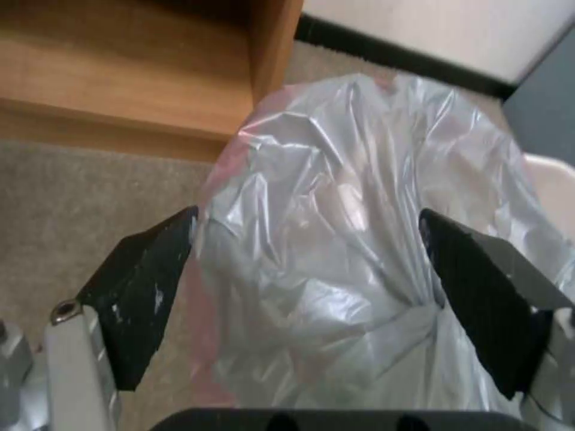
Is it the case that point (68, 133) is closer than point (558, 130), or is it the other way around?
point (68, 133)

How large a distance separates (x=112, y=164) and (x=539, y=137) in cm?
105.4

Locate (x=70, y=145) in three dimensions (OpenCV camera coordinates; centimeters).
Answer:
(-30.7, -7.4, 41.1)

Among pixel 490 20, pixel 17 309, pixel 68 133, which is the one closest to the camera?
pixel 17 309

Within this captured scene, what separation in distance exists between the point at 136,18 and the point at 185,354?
403 mm

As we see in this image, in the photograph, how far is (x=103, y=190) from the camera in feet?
1.33

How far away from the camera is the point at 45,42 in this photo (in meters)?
0.39

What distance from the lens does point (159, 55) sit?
17.82 inches

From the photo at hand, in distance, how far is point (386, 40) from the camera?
0.71 metres

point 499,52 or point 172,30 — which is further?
point 499,52

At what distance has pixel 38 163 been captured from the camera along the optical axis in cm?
38.7

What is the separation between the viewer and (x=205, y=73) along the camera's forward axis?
47.0 centimetres

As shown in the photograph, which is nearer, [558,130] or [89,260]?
[89,260]

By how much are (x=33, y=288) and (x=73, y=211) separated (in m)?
0.09

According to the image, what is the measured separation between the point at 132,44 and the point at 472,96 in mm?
899

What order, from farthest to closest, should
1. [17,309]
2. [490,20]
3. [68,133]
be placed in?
[490,20] → [68,133] → [17,309]

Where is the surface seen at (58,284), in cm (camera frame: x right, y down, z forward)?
(-26.4, 6.0, 33.4)

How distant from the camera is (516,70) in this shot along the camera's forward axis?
32.79 inches

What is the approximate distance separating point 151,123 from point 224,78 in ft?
0.45

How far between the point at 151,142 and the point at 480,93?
3.012 ft

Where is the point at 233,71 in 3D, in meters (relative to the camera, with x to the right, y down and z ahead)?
(-0.090, -0.182, 0.492)

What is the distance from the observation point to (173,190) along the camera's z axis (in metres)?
0.44

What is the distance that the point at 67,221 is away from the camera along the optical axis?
1.207 feet
